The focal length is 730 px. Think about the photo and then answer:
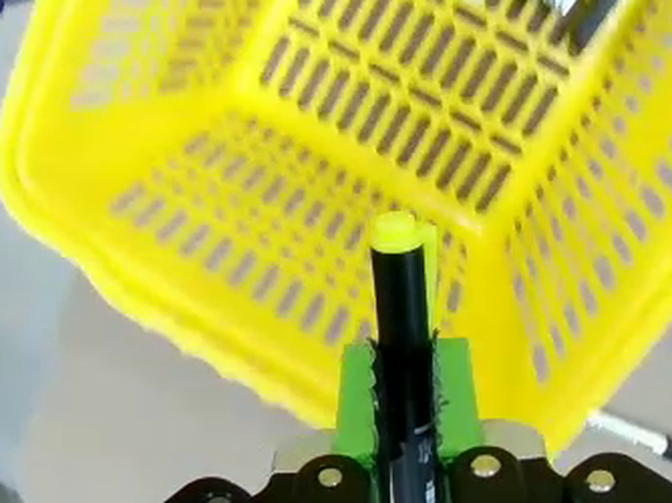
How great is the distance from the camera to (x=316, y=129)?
0.439 metres

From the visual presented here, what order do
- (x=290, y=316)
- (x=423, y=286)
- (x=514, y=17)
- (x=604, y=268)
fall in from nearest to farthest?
1. (x=423, y=286)
2. (x=604, y=268)
3. (x=290, y=316)
4. (x=514, y=17)

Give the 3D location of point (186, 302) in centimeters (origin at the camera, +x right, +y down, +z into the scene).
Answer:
(-6.1, 2.1, 29.2)

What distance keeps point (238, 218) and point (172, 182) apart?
0.120 ft

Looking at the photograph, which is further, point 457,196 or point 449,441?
point 457,196

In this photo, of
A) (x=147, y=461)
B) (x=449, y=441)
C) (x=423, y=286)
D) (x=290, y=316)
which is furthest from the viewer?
(x=147, y=461)

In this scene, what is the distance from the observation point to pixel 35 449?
1.989 ft

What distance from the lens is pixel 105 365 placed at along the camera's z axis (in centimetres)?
55.1

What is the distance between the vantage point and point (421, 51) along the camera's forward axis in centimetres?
41.0

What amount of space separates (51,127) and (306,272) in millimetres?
132

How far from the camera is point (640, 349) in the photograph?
0.823 ft

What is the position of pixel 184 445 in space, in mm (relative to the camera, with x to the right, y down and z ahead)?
(-121, 157, 563)

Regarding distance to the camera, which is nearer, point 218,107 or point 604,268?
point 604,268

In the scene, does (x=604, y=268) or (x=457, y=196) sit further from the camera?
(x=457, y=196)

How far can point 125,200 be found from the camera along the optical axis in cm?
31.8

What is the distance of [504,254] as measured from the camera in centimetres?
41.7

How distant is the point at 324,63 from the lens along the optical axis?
0.427 metres

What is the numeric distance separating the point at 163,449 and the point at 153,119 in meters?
0.314

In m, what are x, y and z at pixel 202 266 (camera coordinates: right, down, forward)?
(-0.057, 0.007, 0.309)

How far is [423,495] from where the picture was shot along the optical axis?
14.4 centimetres

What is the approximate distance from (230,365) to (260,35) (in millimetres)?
220

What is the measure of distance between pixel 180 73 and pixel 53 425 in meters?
0.369

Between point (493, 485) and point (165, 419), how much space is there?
1.614 feet
